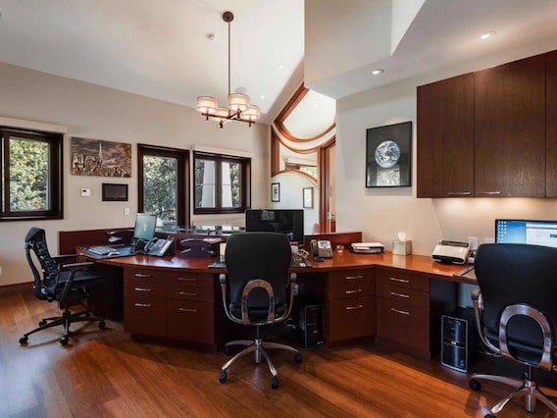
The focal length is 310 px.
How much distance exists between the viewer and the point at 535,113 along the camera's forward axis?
2264mm

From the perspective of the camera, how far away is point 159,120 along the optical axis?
225 inches

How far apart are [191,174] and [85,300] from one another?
3003mm

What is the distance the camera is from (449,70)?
2.97m

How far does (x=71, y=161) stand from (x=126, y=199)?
969 mm

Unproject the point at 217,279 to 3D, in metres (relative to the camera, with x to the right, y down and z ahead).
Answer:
(-0.52, 0.60, 2.68)

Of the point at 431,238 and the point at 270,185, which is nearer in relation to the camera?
the point at 431,238

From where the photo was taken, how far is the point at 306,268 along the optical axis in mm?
2614

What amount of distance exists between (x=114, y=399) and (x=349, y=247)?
2552 millimetres

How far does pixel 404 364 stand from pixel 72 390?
2484mm

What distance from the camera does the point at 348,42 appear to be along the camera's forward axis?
3050 millimetres

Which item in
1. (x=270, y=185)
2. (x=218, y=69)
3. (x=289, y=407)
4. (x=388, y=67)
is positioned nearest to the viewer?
(x=289, y=407)

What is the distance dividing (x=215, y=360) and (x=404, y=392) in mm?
1463

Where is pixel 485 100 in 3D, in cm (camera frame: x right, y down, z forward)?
(167, -87, 251)

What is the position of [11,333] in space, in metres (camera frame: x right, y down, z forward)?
(-2.66, 1.23, 3.16)

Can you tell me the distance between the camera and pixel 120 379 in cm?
234

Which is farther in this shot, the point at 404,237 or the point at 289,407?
the point at 404,237

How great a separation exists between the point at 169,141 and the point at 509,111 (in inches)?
202

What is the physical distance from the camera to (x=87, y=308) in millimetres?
3728

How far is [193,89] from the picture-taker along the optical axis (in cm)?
567

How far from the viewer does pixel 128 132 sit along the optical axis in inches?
211

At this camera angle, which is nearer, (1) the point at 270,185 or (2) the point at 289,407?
(2) the point at 289,407

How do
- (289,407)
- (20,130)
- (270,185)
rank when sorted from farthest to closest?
(270,185), (20,130), (289,407)
